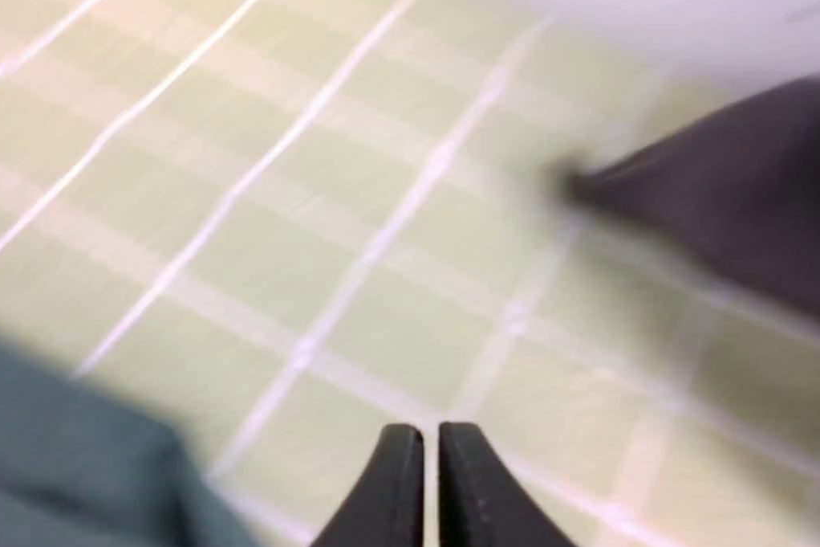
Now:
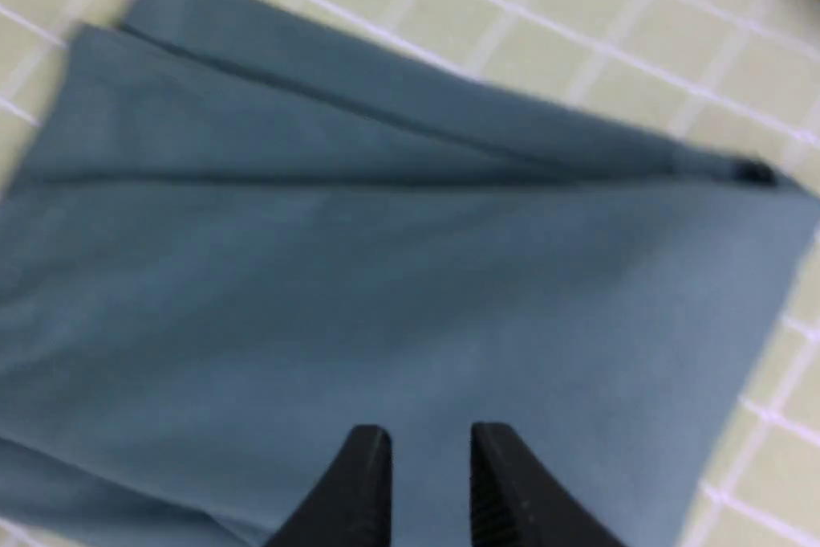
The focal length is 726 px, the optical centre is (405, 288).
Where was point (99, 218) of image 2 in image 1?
out of view
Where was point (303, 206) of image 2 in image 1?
out of view
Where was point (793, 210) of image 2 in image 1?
out of view
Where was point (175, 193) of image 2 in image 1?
out of view
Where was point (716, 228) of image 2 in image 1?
out of view
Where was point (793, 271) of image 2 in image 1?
out of view
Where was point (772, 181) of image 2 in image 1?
out of view
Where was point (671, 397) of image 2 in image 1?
out of view
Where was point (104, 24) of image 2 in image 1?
out of view
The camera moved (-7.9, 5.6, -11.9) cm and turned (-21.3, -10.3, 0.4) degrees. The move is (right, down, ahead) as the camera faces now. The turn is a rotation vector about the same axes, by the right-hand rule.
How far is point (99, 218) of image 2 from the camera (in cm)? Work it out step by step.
Same point in image 1: out of view, so can't triangulate
Depth: about 34.7 cm
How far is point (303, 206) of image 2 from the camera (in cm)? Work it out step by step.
Same point in image 1: out of view, so can't triangulate
Depth: about 33.2 cm
